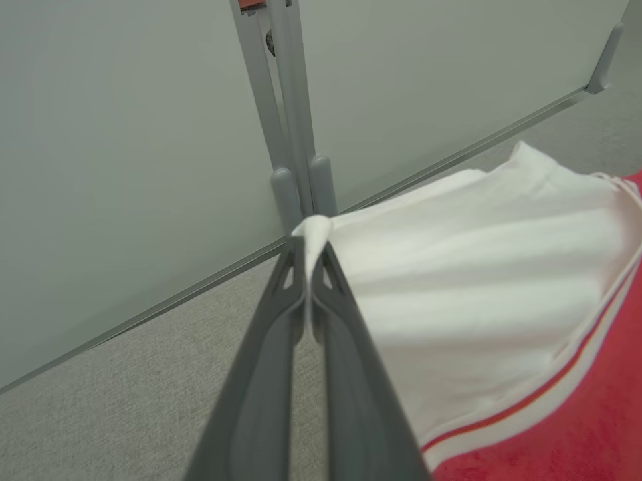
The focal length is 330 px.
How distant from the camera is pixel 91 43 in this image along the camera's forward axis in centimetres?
31.0

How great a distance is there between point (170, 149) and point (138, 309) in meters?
0.31

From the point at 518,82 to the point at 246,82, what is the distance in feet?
2.05

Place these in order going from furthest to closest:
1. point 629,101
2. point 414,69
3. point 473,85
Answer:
point 473,85 → point 414,69 → point 629,101

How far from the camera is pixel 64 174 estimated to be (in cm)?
37.3

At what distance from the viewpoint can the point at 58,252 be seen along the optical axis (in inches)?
16.88

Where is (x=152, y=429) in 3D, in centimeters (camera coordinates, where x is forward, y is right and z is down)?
(18.1, -9.7, 10.9)

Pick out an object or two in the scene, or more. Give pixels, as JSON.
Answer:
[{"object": "white sleeve", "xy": [471, 267]}]

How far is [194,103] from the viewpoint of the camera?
407 millimetres

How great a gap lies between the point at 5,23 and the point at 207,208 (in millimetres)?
316

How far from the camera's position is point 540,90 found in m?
0.79

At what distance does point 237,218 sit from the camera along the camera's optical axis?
1.851 feet

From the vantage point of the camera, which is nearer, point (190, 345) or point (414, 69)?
point (190, 345)

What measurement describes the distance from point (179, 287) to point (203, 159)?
10.17 inches

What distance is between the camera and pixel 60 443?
0.18m

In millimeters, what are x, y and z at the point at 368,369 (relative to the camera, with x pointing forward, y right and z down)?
(65, 9, 25)

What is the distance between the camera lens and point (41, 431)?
18.9 centimetres

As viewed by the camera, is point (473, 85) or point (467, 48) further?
point (473, 85)
